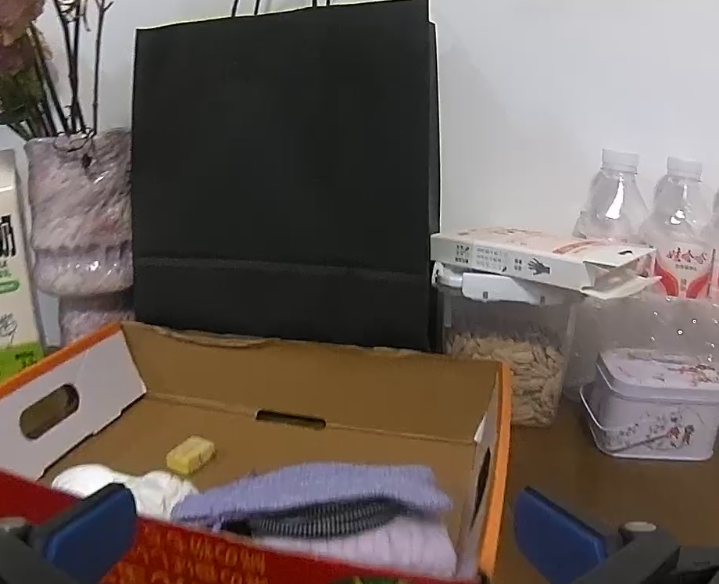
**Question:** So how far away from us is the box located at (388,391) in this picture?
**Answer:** 43.2 centimetres

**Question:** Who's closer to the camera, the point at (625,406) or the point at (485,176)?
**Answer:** the point at (625,406)

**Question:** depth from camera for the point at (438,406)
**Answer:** 42.5 centimetres

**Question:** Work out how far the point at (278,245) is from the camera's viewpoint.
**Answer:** 44.7 centimetres

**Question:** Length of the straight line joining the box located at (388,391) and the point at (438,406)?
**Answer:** 4.0 centimetres

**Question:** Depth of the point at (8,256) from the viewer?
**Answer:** 46.8 centimetres

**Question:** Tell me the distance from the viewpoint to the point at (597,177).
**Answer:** 48.9 centimetres

